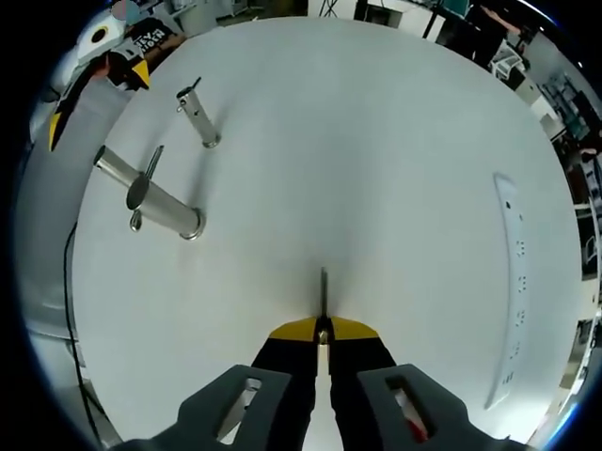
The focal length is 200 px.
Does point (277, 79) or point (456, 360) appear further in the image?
point (277, 79)

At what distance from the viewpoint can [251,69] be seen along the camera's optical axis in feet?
0.603

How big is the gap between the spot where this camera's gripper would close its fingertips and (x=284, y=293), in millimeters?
31

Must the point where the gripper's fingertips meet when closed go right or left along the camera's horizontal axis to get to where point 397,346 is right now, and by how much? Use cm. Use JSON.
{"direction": "right", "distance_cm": 5.7}

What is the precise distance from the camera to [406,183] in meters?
0.149

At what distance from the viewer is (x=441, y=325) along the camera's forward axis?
0.122m

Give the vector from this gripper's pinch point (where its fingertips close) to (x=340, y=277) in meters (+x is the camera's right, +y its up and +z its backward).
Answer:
(0.013, 0.030, -0.004)

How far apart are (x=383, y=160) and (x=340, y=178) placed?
0.043 m

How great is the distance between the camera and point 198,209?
0.137 meters

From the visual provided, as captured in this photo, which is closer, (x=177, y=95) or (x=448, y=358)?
(x=177, y=95)

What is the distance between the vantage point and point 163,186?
14.1cm

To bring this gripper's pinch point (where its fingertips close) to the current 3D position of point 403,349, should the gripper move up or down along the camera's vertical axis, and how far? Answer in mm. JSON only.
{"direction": "down", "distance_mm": 28}

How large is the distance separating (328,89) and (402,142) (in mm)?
96

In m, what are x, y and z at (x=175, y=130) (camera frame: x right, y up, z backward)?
(-0.151, 0.109, -0.158)

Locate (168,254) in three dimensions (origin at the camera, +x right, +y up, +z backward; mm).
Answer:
(-116, -19, -128)

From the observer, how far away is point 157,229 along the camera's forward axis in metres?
0.132

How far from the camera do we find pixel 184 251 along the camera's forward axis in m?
0.129

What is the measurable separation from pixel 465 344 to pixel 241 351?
0.187 m

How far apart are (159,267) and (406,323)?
198mm

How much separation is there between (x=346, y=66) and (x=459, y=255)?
25.3cm

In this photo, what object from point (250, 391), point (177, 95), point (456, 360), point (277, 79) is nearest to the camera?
point (250, 391)

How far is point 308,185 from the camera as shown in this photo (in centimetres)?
14.5

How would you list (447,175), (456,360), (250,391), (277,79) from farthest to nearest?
(277,79)
(447,175)
(456,360)
(250,391)

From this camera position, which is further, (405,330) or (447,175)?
(447,175)

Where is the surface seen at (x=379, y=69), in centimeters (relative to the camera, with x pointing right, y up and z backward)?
(8.9, 21.9, -19.4)

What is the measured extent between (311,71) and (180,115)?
16.4cm

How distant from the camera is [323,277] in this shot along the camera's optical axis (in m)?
0.129
